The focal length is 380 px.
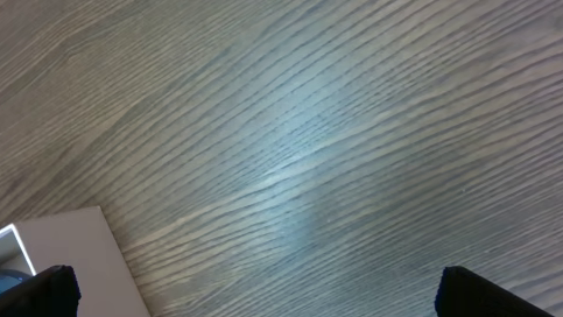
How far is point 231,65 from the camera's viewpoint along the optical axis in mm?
346

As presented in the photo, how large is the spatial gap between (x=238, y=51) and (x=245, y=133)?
76mm

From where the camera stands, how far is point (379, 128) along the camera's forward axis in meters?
0.325

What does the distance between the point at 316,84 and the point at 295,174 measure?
81 millimetres

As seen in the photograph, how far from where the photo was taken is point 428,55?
0.319m

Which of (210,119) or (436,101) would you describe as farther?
(210,119)

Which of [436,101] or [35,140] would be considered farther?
[35,140]

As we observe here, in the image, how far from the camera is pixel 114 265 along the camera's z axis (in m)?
0.346

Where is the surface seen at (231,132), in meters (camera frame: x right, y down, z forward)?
(-0.047, -0.024, 0.346)

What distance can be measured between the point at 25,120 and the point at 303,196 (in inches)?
12.06

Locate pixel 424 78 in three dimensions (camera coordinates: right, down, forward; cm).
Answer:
(11.7, -6.6, 31.9)

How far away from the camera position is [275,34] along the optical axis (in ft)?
1.112

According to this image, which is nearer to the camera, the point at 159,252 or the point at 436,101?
the point at 436,101

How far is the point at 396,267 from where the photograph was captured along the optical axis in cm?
32.3

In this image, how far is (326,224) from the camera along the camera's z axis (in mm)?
332

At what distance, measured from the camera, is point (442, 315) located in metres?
0.098

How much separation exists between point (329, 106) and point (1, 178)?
1.169ft

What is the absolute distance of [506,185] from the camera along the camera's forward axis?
1.018 ft

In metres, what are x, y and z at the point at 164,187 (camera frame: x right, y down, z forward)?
(-0.112, 0.027, 0.356)

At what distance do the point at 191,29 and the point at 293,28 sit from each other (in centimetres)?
9.7

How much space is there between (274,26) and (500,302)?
30.5cm
